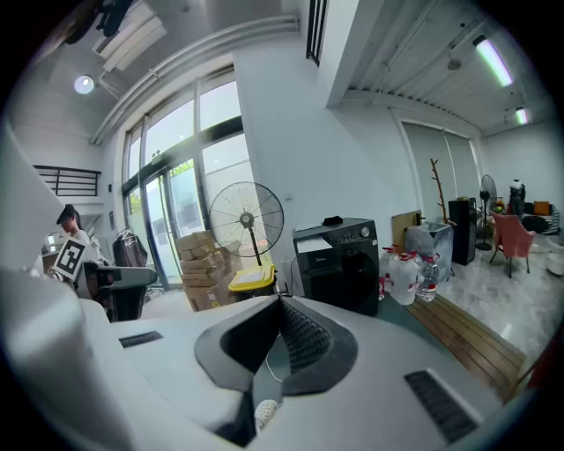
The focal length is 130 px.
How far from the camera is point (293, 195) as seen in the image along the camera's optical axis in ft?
5.28

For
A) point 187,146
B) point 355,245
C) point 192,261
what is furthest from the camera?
point 187,146

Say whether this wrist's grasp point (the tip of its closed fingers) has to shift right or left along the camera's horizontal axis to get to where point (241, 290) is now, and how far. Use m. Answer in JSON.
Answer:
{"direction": "left", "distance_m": 0.317}

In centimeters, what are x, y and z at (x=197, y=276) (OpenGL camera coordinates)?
(-89.8, -51.0, -123.1)

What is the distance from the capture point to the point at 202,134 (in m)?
1.88

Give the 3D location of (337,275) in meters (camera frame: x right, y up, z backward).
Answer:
(0.275, -0.234, -0.612)

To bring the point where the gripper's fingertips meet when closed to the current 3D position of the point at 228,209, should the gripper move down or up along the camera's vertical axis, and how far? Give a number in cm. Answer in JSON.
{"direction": "up", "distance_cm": 25.0}

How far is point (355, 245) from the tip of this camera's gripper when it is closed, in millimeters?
907

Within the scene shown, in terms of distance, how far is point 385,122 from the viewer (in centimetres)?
143.0

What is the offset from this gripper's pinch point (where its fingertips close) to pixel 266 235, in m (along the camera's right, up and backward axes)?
(-0.163, -0.028, -1.305)

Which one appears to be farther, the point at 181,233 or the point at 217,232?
the point at 181,233

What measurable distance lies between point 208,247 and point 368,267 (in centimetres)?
151.2

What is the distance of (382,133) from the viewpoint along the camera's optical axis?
145.5 cm

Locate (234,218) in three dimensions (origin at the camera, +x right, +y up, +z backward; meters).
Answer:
(-0.499, 0.097, -1.347)

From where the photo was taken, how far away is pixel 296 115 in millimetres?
1502

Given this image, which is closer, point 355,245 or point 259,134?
point 355,245

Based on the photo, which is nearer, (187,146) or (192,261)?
(192,261)

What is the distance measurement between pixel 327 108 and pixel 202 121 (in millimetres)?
2187

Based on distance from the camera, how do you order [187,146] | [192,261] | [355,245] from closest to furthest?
[355,245] < [192,261] < [187,146]

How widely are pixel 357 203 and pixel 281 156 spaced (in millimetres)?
1140

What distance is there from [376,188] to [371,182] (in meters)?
0.11

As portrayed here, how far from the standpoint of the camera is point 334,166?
60.88 inches

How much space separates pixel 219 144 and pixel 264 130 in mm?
955

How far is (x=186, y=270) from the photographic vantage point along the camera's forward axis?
126.0cm

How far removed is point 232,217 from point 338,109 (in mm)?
2083

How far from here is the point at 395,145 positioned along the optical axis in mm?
1462

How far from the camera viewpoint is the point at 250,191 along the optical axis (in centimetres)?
135.0
